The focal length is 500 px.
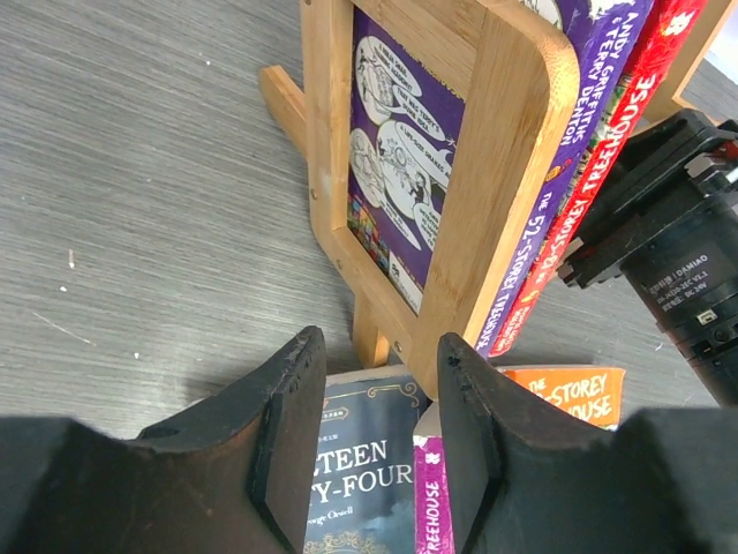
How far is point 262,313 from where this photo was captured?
33.9 centimetres

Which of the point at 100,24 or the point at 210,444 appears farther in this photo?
the point at 100,24

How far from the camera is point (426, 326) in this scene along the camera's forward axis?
242 millimetres

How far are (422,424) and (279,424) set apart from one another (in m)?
0.23

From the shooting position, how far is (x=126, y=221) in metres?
0.30

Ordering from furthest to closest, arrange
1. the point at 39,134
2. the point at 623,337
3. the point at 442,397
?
the point at 623,337 → the point at 39,134 → the point at 442,397

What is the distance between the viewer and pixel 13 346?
0.28 m

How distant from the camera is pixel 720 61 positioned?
52.6cm

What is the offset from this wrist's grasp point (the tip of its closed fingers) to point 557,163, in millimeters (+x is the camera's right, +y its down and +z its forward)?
(56, -54, 4)

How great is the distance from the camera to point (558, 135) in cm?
13.6

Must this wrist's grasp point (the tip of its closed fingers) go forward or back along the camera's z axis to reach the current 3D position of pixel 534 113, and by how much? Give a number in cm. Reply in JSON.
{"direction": "back", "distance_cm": 1.9}

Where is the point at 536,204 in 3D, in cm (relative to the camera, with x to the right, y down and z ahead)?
(5.7, -2.4, 16.6)

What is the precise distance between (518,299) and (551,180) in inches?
3.32

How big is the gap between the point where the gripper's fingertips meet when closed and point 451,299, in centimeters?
6.8

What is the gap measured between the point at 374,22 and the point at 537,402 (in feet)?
0.55

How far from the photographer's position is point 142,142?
304 millimetres

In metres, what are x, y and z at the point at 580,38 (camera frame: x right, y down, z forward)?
(0.053, -0.059, 0.122)

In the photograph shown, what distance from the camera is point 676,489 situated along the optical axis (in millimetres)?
31

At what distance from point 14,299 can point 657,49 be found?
12.78 inches

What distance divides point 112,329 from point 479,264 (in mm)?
233

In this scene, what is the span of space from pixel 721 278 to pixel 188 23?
324 mm

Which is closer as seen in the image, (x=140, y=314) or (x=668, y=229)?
(x=668, y=229)

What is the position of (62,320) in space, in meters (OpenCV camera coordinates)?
(-0.177, 0.025, 0.293)

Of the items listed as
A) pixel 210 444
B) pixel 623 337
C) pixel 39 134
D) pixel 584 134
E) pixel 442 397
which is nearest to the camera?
pixel 210 444

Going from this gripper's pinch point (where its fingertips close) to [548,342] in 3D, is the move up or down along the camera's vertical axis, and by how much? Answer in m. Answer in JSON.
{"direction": "down", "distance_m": 0.040}

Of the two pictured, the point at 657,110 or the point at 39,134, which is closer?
the point at 39,134

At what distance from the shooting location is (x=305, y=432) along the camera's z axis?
4.39 inches
